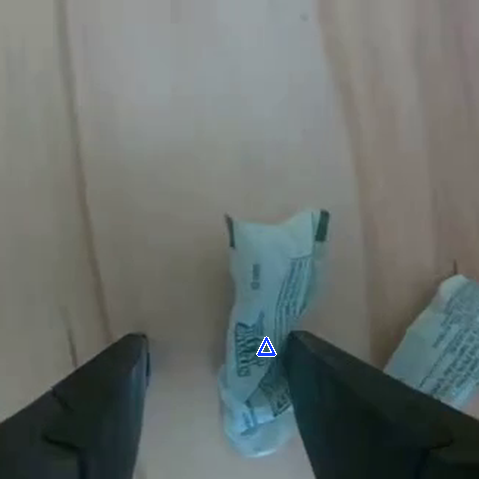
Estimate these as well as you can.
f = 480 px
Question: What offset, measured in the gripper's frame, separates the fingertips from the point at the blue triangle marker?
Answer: 1.0cm to the right / 0.4cm up / 0.5cm back

